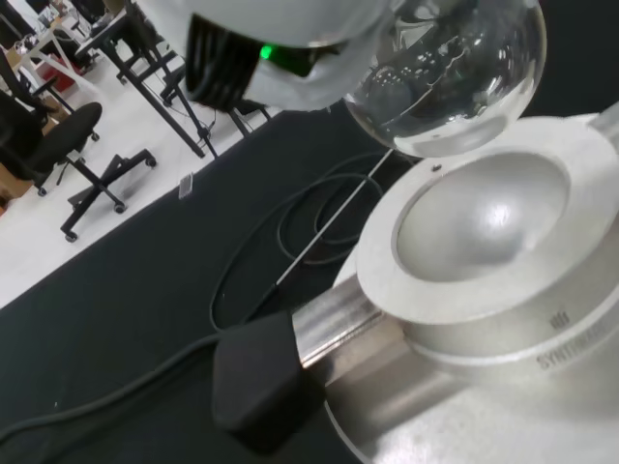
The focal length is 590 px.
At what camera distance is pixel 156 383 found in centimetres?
44.6

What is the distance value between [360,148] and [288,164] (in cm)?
8.9

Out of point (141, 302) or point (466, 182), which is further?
point (141, 302)

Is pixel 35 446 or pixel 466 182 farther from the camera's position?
pixel 35 446

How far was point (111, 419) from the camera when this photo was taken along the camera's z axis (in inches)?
17.62

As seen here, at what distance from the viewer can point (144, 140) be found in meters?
3.682

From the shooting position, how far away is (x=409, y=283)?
16.4cm

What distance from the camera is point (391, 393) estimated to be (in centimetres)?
17.6

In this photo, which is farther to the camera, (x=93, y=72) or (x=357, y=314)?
(x=93, y=72)

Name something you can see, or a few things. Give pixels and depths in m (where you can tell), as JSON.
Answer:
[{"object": "black handle", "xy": [262, 382], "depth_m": 0.177}, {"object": "clear round-bottom flask", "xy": [447, 72]}]

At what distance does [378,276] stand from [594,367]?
6.0cm

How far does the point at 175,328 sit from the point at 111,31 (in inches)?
93.71

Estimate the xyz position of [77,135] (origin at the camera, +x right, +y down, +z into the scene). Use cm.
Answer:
(-117.8, -49.0, 299.5)

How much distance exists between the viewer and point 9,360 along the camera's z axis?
0.636m

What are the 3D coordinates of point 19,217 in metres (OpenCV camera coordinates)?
(-2.099, -0.115, 4.284)

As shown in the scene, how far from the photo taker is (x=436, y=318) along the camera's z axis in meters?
0.150

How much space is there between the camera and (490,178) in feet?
0.592

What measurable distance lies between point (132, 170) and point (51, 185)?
4.432ft
